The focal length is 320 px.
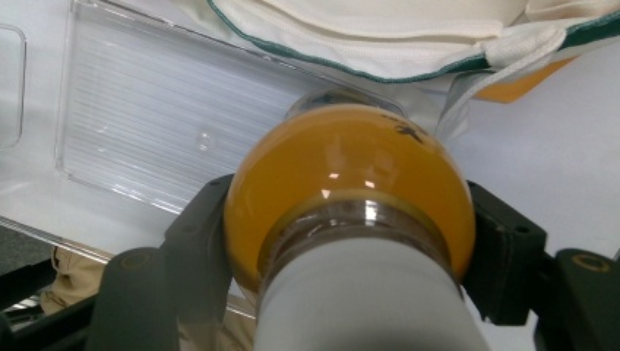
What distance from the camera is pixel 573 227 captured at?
0.247 meters

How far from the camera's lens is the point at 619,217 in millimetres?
241

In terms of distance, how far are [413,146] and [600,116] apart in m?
0.233

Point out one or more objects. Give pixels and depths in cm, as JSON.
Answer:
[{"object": "bottle", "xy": [344, 168], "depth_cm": 7.4}, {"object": "white cap", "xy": [366, 300], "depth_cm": 5.0}, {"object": "tray", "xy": [132, 110], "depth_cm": 25.5}]

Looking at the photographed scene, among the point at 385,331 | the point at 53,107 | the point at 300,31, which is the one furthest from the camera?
the point at 53,107

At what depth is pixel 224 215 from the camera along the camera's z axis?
8.7cm

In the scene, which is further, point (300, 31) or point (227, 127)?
point (227, 127)

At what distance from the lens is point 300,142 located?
7.8cm

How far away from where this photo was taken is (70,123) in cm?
26.4

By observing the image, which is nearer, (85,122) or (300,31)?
(300,31)

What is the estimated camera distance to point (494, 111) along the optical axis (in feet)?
0.751

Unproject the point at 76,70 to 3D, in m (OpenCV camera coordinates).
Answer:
(-0.185, -0.084, 0.250)

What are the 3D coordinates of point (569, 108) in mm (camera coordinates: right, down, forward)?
(185, -48, 223)

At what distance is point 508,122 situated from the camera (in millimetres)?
230

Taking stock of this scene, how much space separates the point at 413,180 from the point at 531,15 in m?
0.170

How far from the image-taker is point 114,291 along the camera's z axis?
0.198ft

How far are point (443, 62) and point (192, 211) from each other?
0.111m

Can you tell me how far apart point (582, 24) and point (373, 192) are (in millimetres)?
98
